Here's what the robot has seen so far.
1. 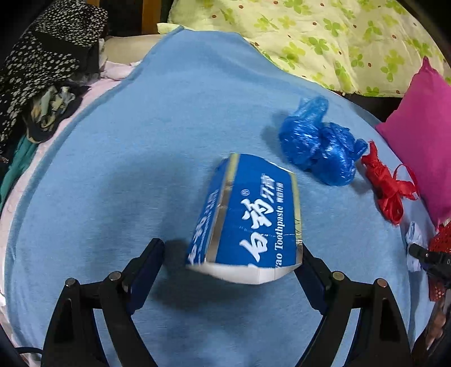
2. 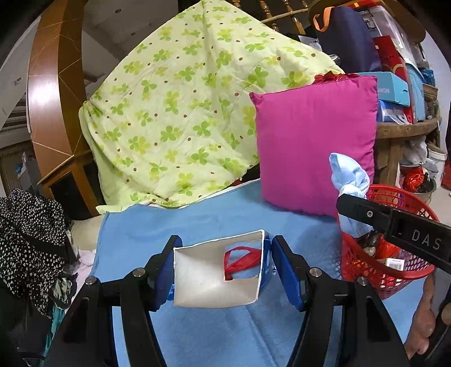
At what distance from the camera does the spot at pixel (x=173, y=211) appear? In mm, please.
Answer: 728
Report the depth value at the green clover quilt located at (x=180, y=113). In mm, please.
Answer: 920
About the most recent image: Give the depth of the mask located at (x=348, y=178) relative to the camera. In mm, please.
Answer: 132
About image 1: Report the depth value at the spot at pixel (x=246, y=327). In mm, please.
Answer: 99
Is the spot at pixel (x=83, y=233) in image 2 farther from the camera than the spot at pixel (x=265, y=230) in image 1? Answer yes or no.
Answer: Yes
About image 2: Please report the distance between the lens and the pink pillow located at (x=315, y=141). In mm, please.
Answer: 356
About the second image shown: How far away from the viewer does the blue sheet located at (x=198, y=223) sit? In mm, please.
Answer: 589
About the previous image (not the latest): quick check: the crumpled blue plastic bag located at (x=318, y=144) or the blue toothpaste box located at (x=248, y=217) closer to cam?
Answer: blue toothpaste box
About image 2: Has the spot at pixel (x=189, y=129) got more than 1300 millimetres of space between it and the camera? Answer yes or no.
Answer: No
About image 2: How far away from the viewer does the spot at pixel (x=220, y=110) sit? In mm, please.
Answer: 879
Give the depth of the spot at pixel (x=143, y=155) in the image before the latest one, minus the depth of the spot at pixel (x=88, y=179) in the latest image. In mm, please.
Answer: -651
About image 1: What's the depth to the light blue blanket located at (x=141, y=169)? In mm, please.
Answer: 158
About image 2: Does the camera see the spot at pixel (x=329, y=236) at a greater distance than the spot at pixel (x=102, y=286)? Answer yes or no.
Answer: Yes
